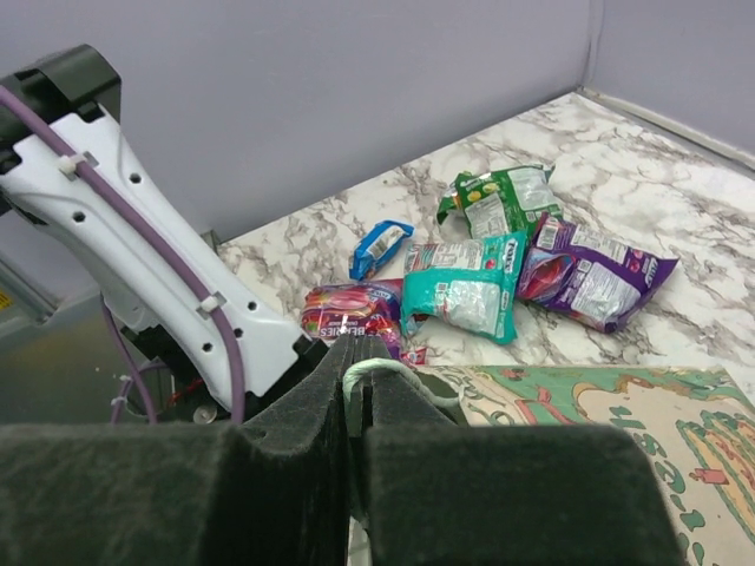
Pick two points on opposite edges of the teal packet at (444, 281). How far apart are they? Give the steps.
Real span: about 13.1 cm
Edge pixels: (404, 277), (515, 288)
Span in pixels = sqrt((515 - 404)^2 + (288 - 277)^2) = 112 px
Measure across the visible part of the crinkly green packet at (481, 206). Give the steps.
Real span: about 15.1 cm
Edge pixels: (438, 211), (554, 198)
Span in pixels = sqrt((554 - 438)^2 + (211 - 198)^2) = 117 px
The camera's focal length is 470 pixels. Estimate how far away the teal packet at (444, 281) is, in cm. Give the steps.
Depth = focal length * real span / span in pixels = 470 * 13.1 / 112 = 55.0 cm
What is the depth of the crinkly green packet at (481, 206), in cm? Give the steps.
Depth = focal length * real span / span in pixels = 470 * 15.1 / 117 = 60.7 cm
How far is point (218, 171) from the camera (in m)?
0.75
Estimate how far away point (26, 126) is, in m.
0.22
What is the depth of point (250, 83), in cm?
67.9
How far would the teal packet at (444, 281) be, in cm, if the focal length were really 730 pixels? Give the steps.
Depth = focal length * real span / span in pixels = 730 * 13.1 / 112 = 85.4 cm
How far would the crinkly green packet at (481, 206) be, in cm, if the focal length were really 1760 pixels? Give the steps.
Depth = focal length * real span / span in pixels = 1760 * 15.1 / 117 = 227.1 cm
